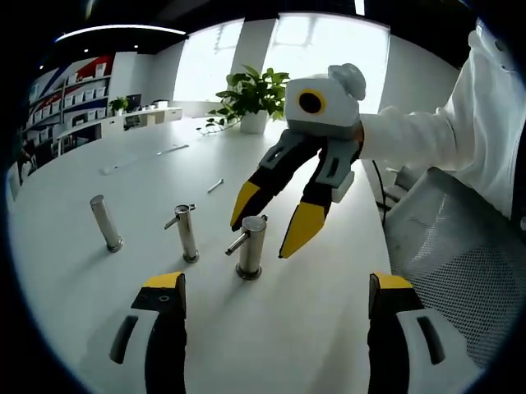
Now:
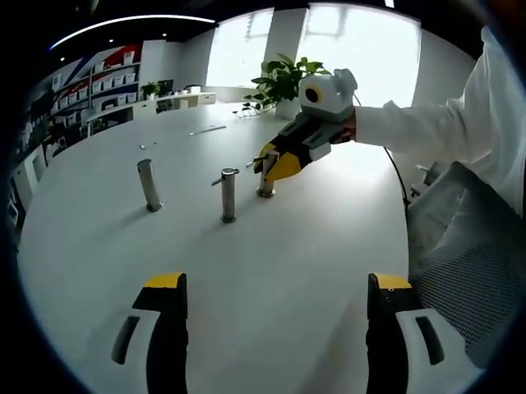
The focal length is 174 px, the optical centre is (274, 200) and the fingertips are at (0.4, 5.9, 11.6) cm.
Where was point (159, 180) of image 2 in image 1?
[118, 216]
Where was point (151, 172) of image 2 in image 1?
[105, 210]
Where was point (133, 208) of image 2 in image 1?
[92, 249]
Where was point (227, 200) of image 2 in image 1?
[186, 240]
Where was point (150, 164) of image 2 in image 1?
[103, 201]
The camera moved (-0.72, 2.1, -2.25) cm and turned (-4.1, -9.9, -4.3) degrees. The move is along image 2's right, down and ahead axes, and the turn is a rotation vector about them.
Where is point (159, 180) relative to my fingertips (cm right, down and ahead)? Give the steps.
Match in image 1: (118, 216)
Lens distortion: too large to triangulate
Depth by eye ~ 24.2 cm
Right of the camera ~ -18.9 cm
Down from the camera ~ -3.2 cm
From the fingertips = (right, down, depth) - fingertips = (-18.9, -3.2, 24.2) - (0.4, 5.9, 11.6) = (-19.3, -9.1, 12.6) cm
If I closed now, would that point be between the fingertips? no
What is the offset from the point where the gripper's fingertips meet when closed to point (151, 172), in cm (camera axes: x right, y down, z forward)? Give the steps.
Match in image 1: (105, 210)
Lens distortion: too large to triangulate
Depth by eye ~ 16.7 cm
Right of the camera ~ -14.5 cm
Down from the camera ~ -3.3 cm
From the fingertips = (right, down, depth) - fingertips = (-14.5, -3.3, 16.7) - (0.4, 5.9, 11.6) = (-14.9, -9.2, 5.1) cm
If I closed now, would that point be between the fingertips? no
